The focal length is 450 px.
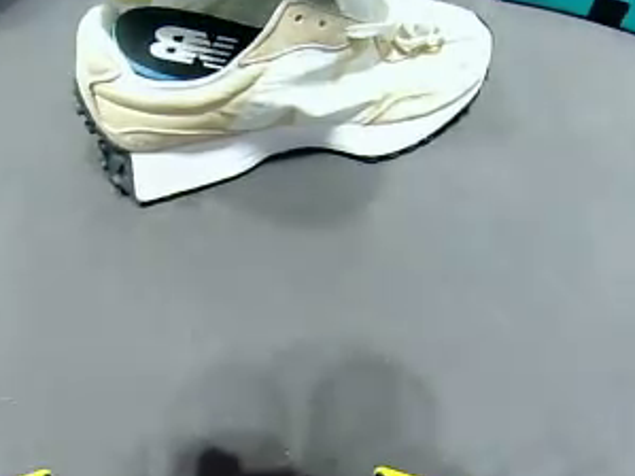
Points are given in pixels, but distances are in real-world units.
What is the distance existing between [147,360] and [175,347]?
0.058 feet

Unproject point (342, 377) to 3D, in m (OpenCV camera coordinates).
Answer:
(0.015, 0.074, 0.236)

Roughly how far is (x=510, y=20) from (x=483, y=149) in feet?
0.661

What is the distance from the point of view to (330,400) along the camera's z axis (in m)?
0.230

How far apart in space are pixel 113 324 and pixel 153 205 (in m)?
0.082

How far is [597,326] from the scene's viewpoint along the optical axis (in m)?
0.261

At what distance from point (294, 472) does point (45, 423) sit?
0.484 ft

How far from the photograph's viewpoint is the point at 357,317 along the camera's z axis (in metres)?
0.252

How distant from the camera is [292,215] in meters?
0.278

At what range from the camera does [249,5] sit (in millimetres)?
259

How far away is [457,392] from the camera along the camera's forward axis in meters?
0.236

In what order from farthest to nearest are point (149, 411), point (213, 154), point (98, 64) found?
point (213, 154) → point (149, 411) → point (98, 64)

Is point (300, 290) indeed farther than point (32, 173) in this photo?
No

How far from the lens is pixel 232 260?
26.2 centimetres

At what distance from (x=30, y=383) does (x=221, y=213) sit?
160 mm

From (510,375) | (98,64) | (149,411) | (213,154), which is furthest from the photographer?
(213,154)

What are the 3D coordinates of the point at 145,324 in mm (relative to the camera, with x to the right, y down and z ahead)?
(-98, 48, 241)

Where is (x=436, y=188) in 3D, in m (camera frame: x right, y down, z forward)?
(0.080, -0.035, 0.295)

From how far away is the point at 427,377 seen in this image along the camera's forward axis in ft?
0.785

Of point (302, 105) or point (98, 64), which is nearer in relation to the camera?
point (98, 64)

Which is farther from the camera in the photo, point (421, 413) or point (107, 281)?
point (107, 281)

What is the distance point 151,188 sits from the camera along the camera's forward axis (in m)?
0.268

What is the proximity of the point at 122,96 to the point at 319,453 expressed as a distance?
21.4 cm
